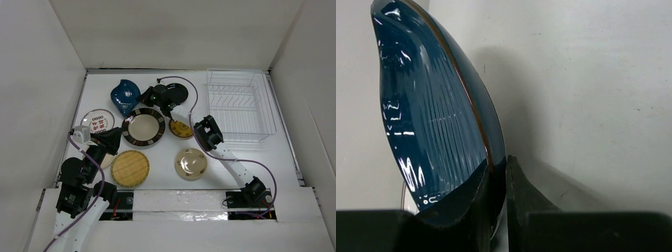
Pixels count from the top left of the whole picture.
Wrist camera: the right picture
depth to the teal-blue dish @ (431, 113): 17.6 centimeters.
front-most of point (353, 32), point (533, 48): Point (533, 48).
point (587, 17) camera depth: 13.8 centimeters.
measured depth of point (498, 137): 13.1 centimeters.
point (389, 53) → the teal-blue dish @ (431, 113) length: 5.0 centimeters.
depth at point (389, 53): 18.0 centimeters.
